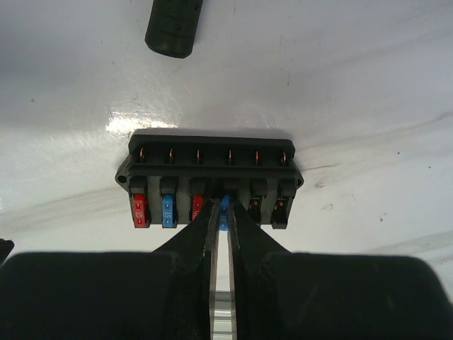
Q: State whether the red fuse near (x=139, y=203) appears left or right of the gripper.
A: Left!
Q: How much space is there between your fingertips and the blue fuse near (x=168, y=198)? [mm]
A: Looks like 26mm.
